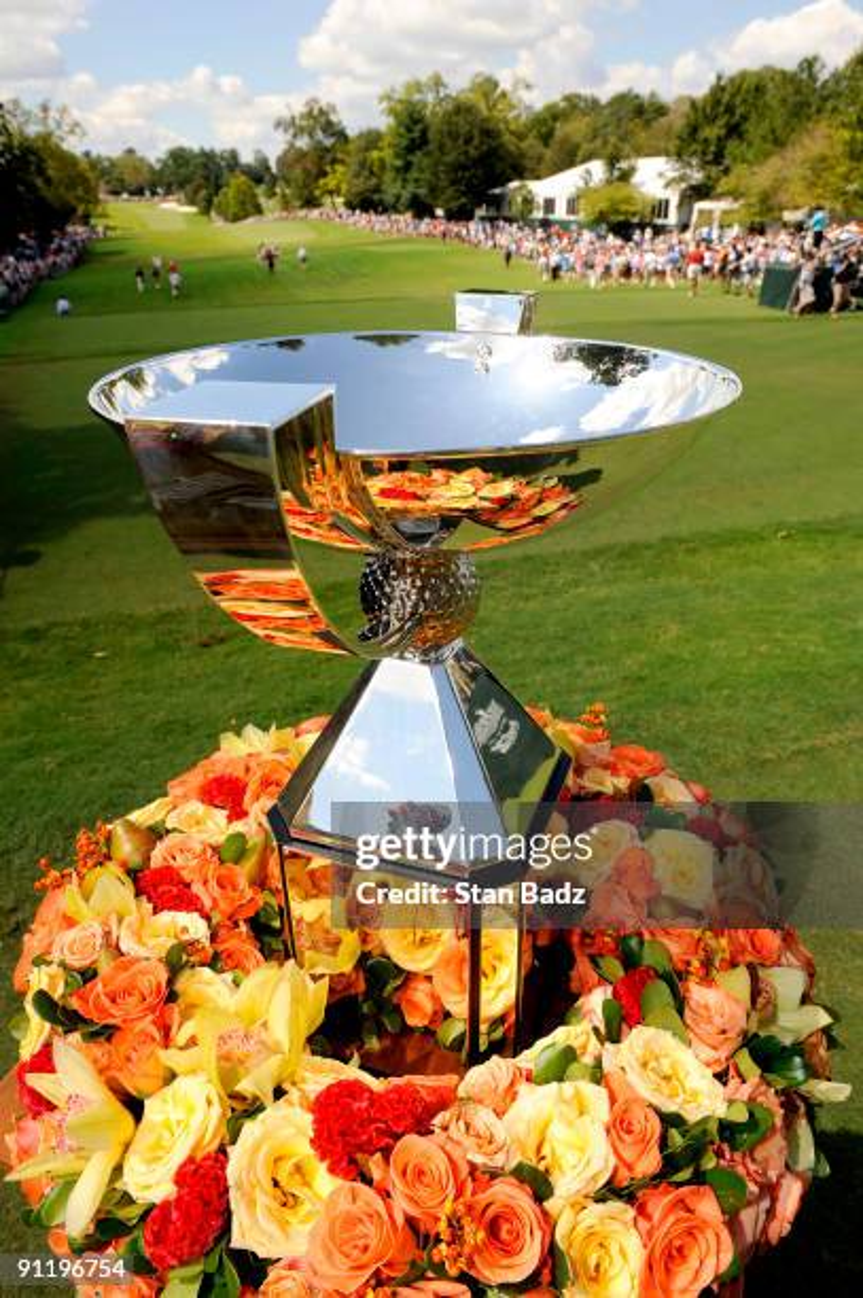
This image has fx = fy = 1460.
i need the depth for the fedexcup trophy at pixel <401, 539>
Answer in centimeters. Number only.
83.6
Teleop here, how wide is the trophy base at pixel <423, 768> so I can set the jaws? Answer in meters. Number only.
0.177
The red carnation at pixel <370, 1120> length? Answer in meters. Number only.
0.082
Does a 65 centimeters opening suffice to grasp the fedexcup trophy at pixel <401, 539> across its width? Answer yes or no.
yes
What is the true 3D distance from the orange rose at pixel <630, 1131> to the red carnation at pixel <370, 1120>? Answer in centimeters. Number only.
15.1
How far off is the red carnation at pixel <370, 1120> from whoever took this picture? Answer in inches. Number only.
32.7
